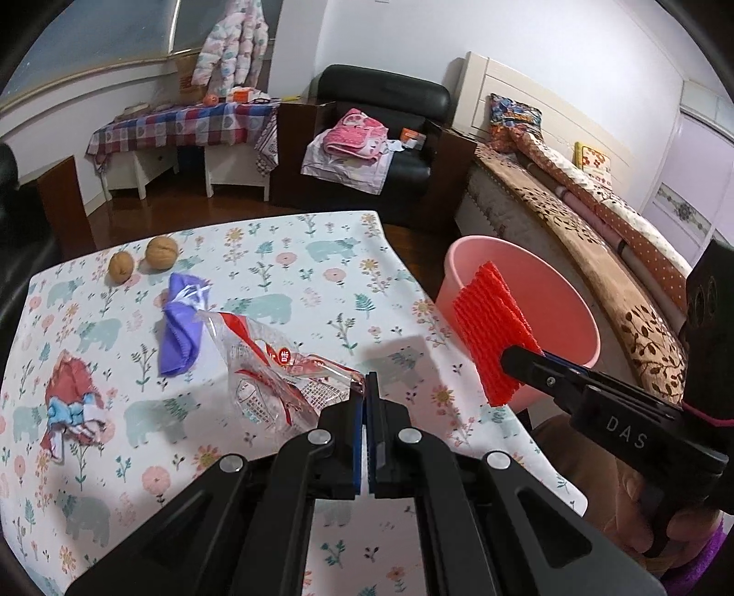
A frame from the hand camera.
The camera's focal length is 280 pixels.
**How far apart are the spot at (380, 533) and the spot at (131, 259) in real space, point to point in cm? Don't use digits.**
thirty-four centimetres

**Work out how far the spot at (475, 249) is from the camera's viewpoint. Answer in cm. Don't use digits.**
thirty-six centimetres

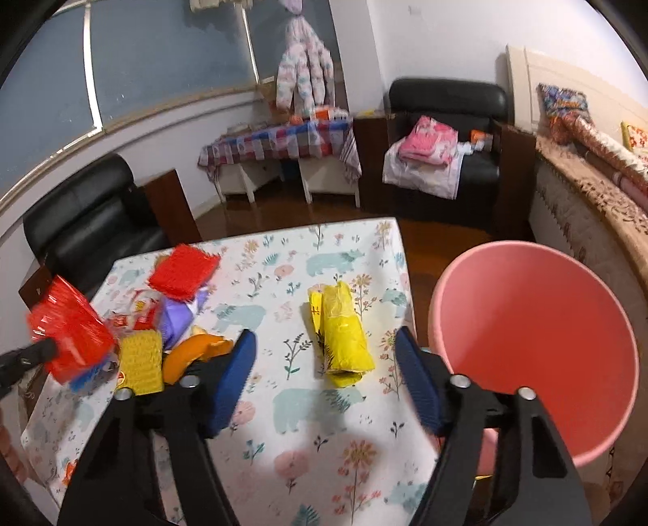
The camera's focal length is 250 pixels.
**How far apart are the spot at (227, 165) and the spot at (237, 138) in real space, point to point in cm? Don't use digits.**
twenty-nine centimetres

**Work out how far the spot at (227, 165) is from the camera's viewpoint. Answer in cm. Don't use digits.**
one hundred seventy-four centimetres

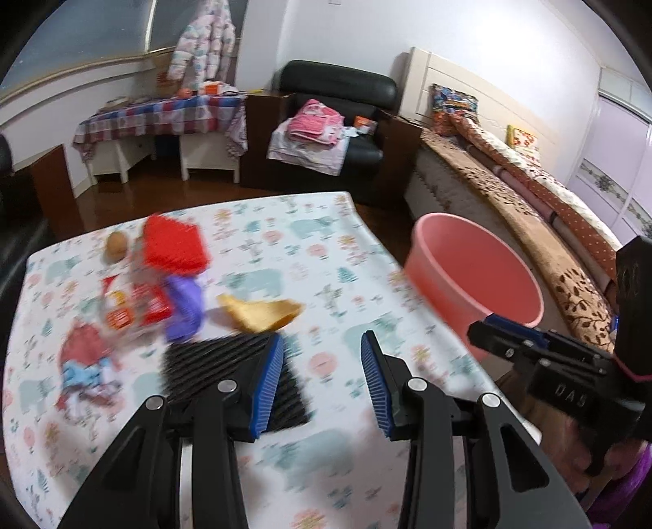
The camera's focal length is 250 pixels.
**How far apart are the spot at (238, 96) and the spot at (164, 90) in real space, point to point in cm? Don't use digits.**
sixty-seven centimetres

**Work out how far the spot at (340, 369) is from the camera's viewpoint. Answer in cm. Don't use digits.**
twenty centimetres

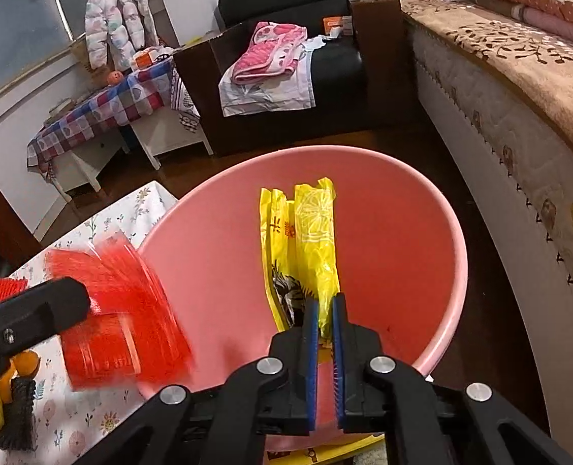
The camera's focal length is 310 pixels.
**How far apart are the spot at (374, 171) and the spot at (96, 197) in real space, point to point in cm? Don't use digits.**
one hundred ninety-five centimetres

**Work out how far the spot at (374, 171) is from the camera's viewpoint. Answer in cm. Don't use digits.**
twenty-three centimetres

